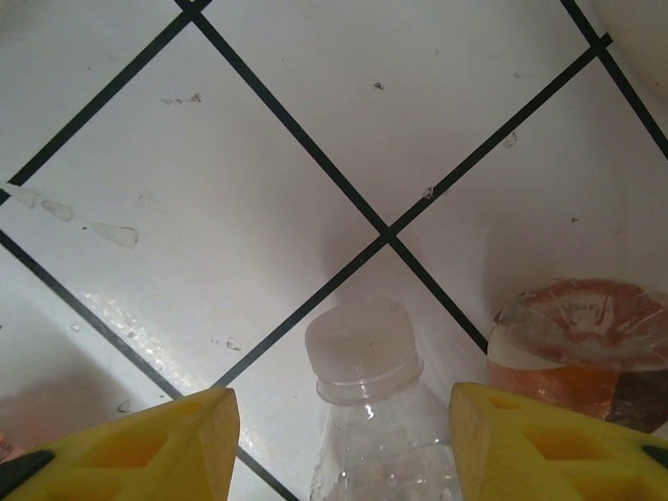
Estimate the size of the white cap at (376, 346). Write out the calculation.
Physical span ~ 4.1 cm
Opposite edges: (311, 364), (413, 337)
Span in pixels = sqrt((413 - 311)**2 + (364 - 337)**2) = 106 px
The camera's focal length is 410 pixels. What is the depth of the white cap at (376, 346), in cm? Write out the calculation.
Depth = focal length * physical span / span in pixels = 410 * 4.1 / 106 = 15.9 cm
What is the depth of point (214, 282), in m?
0.15
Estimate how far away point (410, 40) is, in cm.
14.0
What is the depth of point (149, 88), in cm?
13.6
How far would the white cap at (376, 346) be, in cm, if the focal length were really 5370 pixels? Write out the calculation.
Depth = focal length * physical span / span in pixels = 5370 * 4.1 / 106 = 207.7 cm
